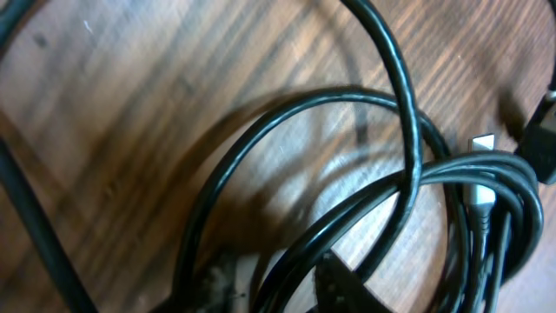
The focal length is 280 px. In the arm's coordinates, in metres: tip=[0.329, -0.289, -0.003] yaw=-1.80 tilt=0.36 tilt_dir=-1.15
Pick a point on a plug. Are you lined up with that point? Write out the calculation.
Plug: at (535, 149)
Spot straight below the gripper: (276, 256)
Gap right in the image ≈ 0.103 m
Gap up in the image ≈ 0.033 m
Image right, in the arm's axes = (cos(yaw), sin(yaw)) = (cos(-1.80), sin(-1.80)) = (-0.227, -0.974)
Image up, in the arm's axes = (-sin(yaw), cos(yaw)) = (0.974, -0.227)
Move = gap right × image right + gap up × image up = 0.103 × (-0.227, -0.974) + 0.033 × (0.974, -0.227) = (0.009, -0.108) m
Goal = tip + move = (0.329, -0.289) + (0.009, -0.108) = (0.338, -0.397) m
Distance to move = √(0.009² + (-0.108)²) = 0.108 m
Lined up (within 0.02 m)? 0.108 ≥ 0.02, so no
